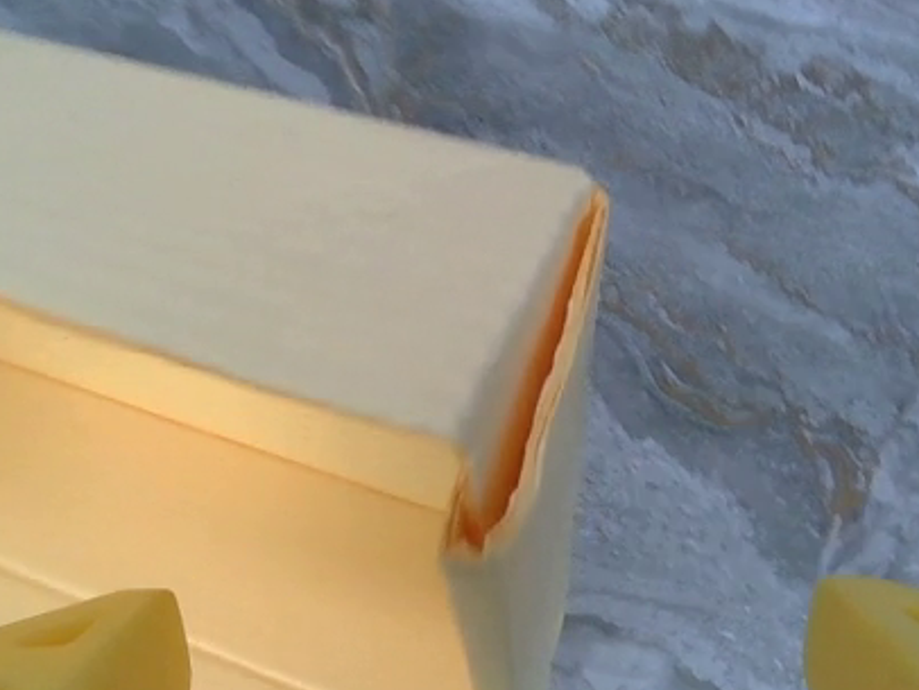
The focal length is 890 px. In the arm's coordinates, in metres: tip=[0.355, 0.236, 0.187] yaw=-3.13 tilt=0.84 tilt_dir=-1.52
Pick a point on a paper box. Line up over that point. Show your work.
Paper box: pixel (112, 324)
Going straight down, the gripper lands at: (520, 644)
Error right in the image ~ -0.043 m
Error up in the image ~ 0.031 m
Image right, in the arm's axes = (cos(yaw), sin(yaw)) = (cos(-3.13), sin(-3.13)) = (-1.000, -0.012)
Image up, in the arm's axes = (-sin(yaw), cos(yaw)) = (0.012, -1.000)
Move = error right * image right + error up * image up = -0.043 * (-1.000, -0.012) + 0.031 * (0.012, -1.000) = (0.043, -0.030) m
New position = tip + move = (0.355, 0.236) + (0.043, -0.030) = (0.398, 0.206) m
Length of the move = sqrt(0.043**2 + (-0.030)**2) = 0.052 m
Lined up before moving (within 0.02 m)? 0.052 >= 0.02, so no
